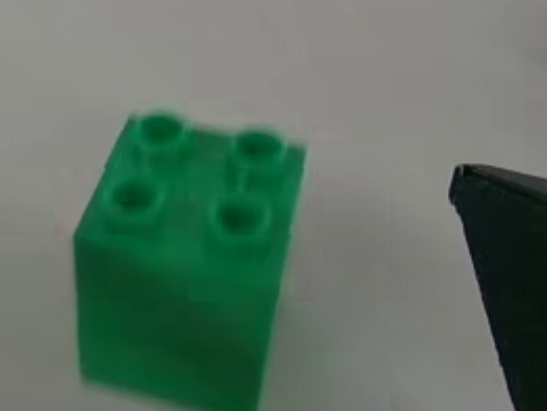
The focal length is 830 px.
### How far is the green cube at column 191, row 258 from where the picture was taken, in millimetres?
127

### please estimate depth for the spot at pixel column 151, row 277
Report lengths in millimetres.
129

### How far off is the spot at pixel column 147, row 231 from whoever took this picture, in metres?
0.129

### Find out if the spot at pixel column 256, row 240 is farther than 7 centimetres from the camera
yes

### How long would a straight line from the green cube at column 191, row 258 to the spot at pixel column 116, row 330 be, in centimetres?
2.0

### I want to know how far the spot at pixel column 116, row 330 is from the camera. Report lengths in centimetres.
13.6

